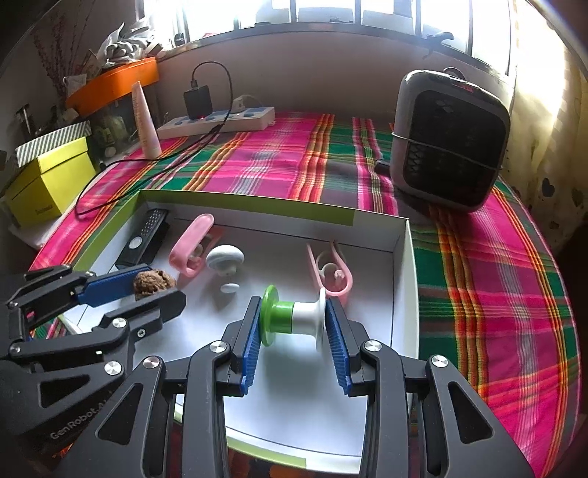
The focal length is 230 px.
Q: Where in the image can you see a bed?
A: This photo doesn't show any bed.
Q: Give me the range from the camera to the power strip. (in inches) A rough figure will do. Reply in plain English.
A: About 14 inches.
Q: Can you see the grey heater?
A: yes
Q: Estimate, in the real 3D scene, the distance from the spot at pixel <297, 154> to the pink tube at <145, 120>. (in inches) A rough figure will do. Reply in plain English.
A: It comes to 10 inches.
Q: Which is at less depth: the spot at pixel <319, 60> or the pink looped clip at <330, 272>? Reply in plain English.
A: I'd say the pink looped clip at <330, 272>.
